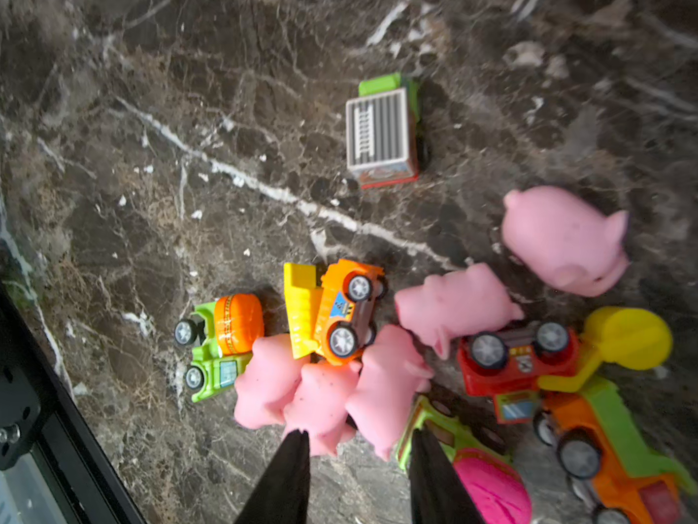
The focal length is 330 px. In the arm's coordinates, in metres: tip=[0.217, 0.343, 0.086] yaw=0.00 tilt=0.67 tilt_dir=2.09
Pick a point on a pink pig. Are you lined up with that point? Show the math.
Pink pig: at (557, 233)
Going straight down, the gripper lands at: (393, 399)
Error right in the image ≈ 0.061 m
Error up in the image ≈ 0.060 m
Image right, in the arm's axes = (cos(yaw), sin(yaw)) = (cos(0.00), sin(0.00)) = (1.000, 0.000)
Image up, in the arm's axes = (-sin(yaw), cos(yaw)) = (0.000, 1.000)
Move = error right · image right + error up · image up = 0.061 · (1.000, 0.000) + 0.060 · (0.000, 1.000) = (0.061, 0.060) m
Goal = tip + move = (0.217, 0.343) + (0.061, 0.060) = (0.278, 0.403) m
Length of the move = √(0.061² + 0.060²) = 0.086 m
Lined up (within 0.02 m)? 0.086 ≥ 0.02, so no
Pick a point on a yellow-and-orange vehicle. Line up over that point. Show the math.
Yellow-and-orange vehicle: at (331, 309)
Going straight down, the gripper lands at: (393, 399)
Error right in the image ≈ -0.029 m
Error up in the image ≈ 0.032 m
Image right, in the arm's axes = (cos(yaw), sin(yaw)) = (cos(0.00), sin(0.00)) = (1.000, 0.000)
Image up, in the arm's axes = (-sin(yaw), cos(yaw)) = (0.000, 1.000)
Move = error right · image right + error up · image up = -0.029 · (1.000, 0.000) + 0.032 · (0.000, 1.000) = (-0.029, 0.032) m
Goal = tip + move = (0.217, 0.343) + (-0.029, 0.032) = (0.188, 0.375) m
Length of the move = √((-0.029)² + 0.032²) = 0.043 m
Already lined up (within 0.02 m)? 0.043 ≥ 0.02, so no
